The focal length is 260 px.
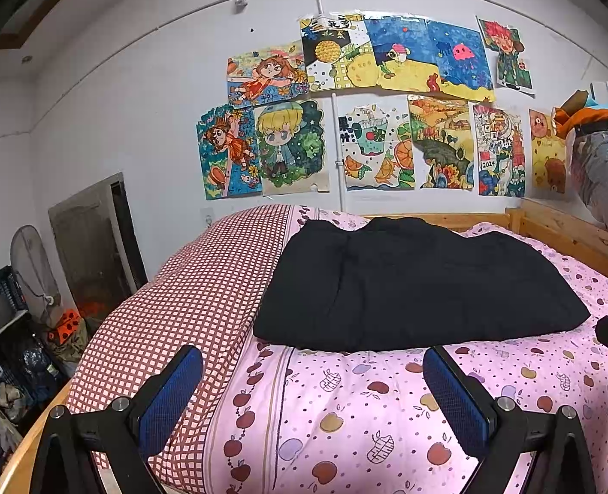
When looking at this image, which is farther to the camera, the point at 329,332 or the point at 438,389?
the point at 329,332

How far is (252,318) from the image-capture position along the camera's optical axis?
0.34 metres

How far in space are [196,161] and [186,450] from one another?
1050mm

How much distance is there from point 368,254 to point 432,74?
866 millimetres

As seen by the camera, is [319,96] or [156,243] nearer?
[319,96]

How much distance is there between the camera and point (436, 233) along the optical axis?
1.369 feet

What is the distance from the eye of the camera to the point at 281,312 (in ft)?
1.05

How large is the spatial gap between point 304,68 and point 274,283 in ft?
2.82

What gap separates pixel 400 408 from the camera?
18.0cm

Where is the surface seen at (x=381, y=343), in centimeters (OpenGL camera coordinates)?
(9.0, -11.2, -28.5)

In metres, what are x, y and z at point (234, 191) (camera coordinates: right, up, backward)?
(-0.279, 0.226, -1.022)

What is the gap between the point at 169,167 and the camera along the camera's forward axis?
3.369 feet

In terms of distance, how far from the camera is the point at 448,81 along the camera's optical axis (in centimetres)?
75.9

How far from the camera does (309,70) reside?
825 mm

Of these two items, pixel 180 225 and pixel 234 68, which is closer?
pixel 234 68

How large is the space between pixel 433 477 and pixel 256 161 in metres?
1.02

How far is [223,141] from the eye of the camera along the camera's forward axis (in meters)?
0.96

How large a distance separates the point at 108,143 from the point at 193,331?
1309mm

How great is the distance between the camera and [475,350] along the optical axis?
0.24 meters

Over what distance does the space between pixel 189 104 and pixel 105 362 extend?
1040mm

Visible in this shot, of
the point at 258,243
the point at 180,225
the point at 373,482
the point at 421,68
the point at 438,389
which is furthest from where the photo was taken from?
the point at 180,225

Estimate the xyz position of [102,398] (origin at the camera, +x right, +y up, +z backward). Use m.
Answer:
(-0.232, -0.163, -0.196)

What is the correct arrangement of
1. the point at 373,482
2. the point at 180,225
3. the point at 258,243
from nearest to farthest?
the point at 373,482
the point at 258,243
the point at 180,225
